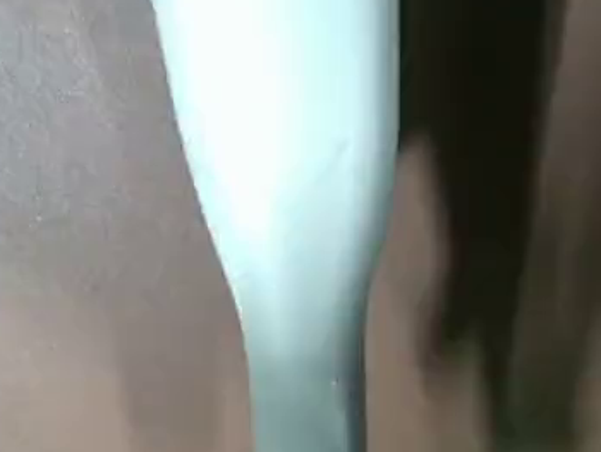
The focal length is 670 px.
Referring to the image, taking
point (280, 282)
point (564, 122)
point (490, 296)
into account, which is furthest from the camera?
point (490, 296)

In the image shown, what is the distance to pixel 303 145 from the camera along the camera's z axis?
104 millimetres

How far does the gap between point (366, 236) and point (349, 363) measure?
0.02 metres

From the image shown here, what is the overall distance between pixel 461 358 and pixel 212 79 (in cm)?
12.3

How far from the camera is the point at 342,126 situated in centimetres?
10.4

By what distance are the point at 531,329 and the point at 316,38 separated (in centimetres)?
12.1

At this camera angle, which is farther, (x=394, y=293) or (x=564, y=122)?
(x=394, y=293)

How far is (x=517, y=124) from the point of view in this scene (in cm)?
16.1

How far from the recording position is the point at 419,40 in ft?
0.51

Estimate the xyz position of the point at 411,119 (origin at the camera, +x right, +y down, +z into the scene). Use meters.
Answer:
(0.027, -0.026, 0.164)

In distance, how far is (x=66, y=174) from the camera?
18.3cm

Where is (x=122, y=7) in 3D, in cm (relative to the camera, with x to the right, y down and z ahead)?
(-4.0, -4.9, 16.2)

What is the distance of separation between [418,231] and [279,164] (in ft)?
0.26

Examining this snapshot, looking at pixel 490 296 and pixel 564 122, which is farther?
pixel 490 296

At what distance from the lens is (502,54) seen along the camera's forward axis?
15.4 centimetres

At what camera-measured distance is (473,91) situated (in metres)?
0.16

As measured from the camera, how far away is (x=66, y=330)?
20.6 centimetres

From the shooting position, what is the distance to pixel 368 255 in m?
0.11

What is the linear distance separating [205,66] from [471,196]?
0.293 ft

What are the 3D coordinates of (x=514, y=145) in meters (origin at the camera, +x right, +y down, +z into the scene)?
(0.053, -0.020, 0.163)

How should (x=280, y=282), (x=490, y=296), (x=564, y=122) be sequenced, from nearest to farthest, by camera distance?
(x=280, y=282), (x=564, y=122), (x=490, y=296)

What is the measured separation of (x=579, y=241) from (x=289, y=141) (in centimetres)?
10.3
